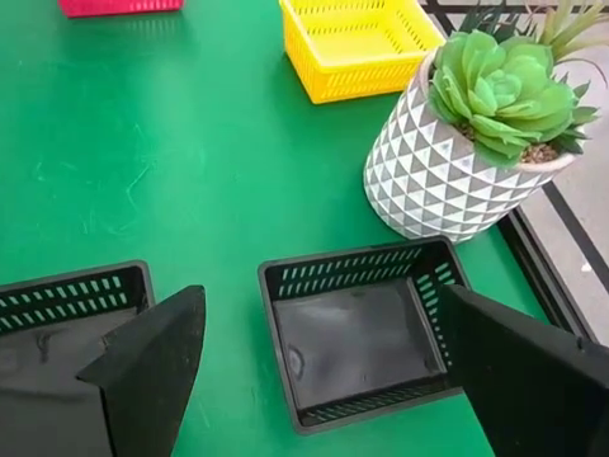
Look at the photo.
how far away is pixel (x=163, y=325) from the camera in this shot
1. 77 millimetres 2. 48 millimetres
1.

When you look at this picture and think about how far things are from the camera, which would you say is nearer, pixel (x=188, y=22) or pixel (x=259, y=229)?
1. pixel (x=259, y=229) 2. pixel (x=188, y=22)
1.

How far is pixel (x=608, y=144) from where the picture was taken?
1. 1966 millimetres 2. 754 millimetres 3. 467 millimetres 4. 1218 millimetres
1.

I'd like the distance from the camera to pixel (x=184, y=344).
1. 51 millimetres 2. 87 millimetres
2.

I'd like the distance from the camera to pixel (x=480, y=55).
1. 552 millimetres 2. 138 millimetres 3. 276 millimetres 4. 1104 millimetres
3.

